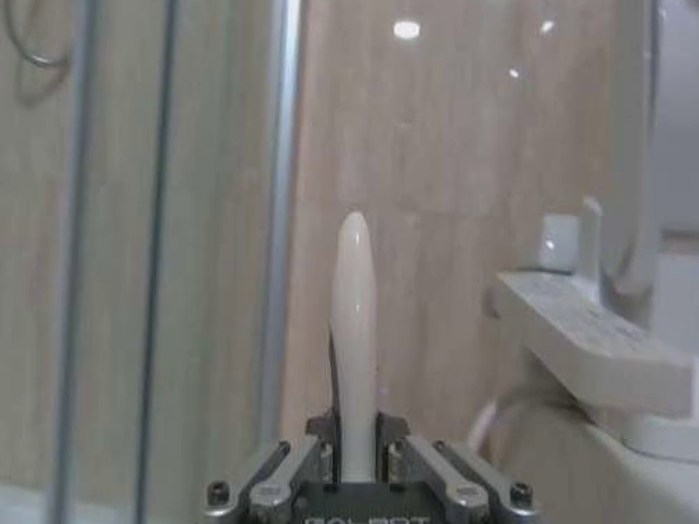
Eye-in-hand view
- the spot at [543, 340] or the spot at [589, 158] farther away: the spot at [589, 158]
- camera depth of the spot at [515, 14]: 26.6 inches
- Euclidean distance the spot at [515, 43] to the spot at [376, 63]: 8.0 inches
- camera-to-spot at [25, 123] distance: 27.9 inches
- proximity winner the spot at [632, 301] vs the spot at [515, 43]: the spot at [632, 301]
